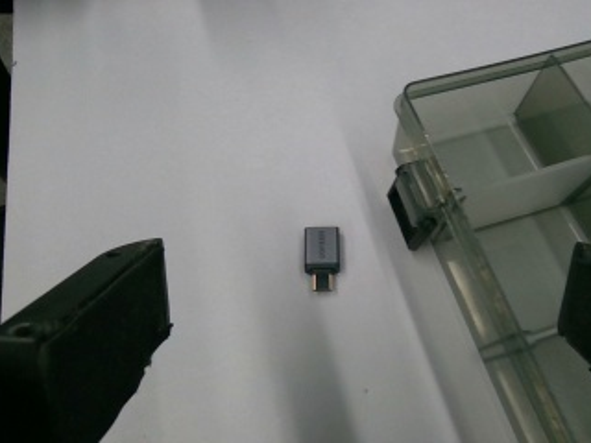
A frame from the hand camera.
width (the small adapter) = 1.3cm
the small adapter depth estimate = 16.4cm
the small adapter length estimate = 2.6cm
